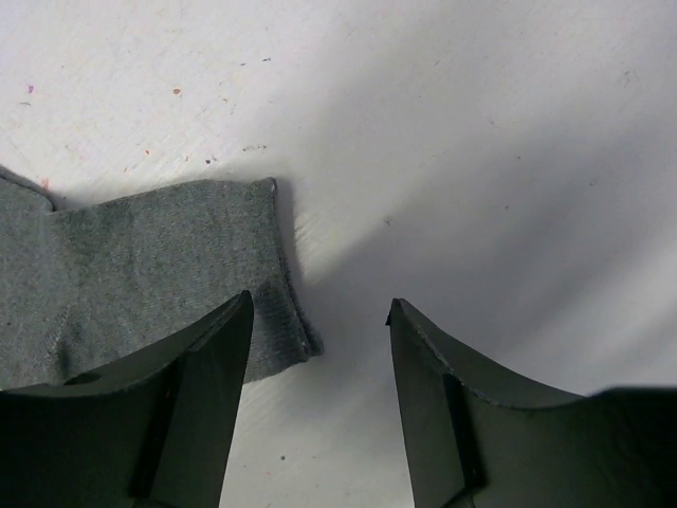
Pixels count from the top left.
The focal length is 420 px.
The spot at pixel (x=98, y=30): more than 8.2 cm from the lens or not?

yes

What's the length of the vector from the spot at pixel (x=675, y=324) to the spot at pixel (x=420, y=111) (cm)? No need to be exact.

12

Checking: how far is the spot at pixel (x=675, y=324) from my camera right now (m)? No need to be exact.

0.15

